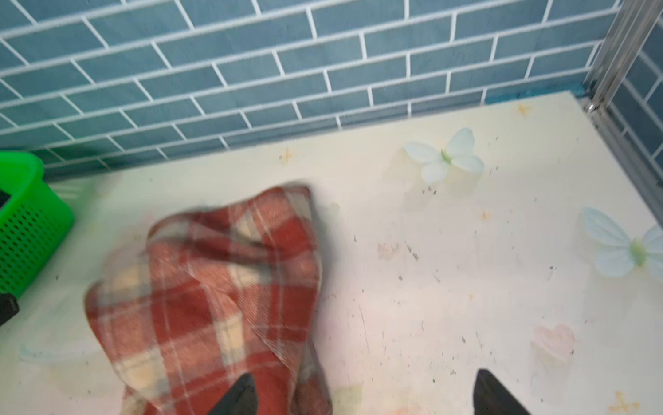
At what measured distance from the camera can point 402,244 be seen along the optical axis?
14.69 inches

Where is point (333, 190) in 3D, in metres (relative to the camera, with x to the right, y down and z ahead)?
(0.006, -0.023, 0.447)

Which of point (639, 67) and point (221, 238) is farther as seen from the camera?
point (639, 67)

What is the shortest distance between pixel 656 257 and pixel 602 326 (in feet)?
0.340

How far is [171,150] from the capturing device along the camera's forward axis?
0.598 metres

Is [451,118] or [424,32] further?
[451,118]

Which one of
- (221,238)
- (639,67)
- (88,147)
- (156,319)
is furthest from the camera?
(88,147)

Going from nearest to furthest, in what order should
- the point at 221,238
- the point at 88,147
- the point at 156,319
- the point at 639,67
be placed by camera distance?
the point at 156,319 → the point at 221,238 → the point at 639,67 → the point at 88,147

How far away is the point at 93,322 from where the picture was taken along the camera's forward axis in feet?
1.026

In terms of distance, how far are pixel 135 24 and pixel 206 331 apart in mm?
377

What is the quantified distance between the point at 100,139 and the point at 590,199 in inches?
30.47

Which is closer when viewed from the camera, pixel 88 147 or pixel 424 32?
pixel 424 32

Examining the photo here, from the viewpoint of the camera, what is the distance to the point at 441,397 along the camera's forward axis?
27.9 centimetres

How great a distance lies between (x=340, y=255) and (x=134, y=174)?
1.386 ft

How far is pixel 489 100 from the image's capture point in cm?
48.9

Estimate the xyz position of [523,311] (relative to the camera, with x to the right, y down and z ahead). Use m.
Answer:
(0.207, 0.104, 0.299)

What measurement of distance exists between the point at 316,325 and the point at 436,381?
0.460ft

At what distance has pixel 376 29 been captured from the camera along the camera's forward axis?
408 mm

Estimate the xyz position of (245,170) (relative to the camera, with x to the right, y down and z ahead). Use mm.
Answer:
(-138, -56, 513)

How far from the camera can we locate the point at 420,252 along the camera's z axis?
1.186 ft

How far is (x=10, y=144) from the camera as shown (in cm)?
59.0

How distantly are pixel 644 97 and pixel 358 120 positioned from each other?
41.9 centimetres

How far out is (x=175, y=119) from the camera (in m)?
0.538
